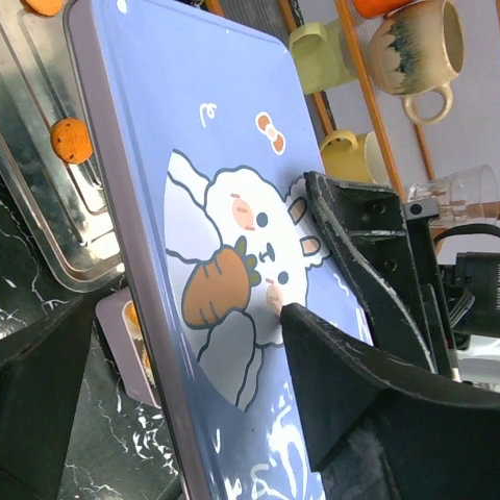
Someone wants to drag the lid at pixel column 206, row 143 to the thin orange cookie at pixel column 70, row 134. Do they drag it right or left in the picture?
left

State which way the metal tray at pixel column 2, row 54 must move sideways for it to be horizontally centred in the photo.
right

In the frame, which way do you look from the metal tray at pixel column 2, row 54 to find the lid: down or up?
down

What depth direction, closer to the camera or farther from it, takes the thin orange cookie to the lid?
closer

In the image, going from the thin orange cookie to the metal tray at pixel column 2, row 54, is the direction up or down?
up

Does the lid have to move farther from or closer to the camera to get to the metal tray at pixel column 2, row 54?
farther

